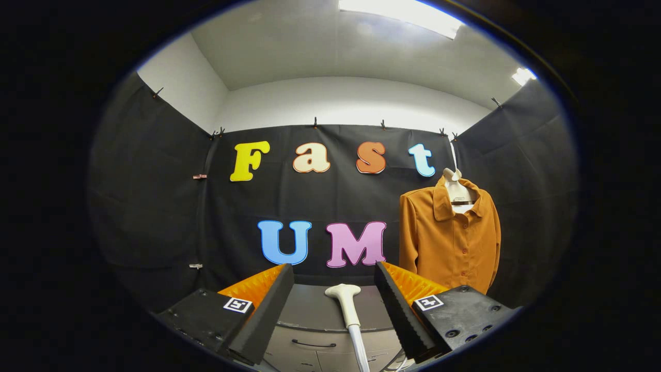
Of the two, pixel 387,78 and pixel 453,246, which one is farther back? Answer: pixel 387,78
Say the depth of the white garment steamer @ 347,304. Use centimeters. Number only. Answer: 36.3
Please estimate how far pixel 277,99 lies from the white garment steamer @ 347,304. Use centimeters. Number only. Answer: 170.6
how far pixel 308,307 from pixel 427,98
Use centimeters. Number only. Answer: 219.4
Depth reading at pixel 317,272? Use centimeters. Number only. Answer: 89.0
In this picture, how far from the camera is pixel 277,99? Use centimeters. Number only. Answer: 127.0
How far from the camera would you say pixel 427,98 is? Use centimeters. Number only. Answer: 138.6
